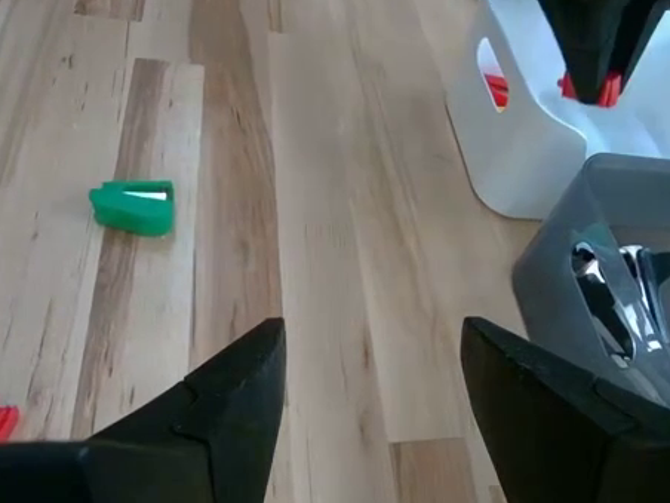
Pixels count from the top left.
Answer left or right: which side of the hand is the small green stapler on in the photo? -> Left.
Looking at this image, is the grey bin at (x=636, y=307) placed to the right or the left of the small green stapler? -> Right.
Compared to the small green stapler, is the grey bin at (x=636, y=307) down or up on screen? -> Down.
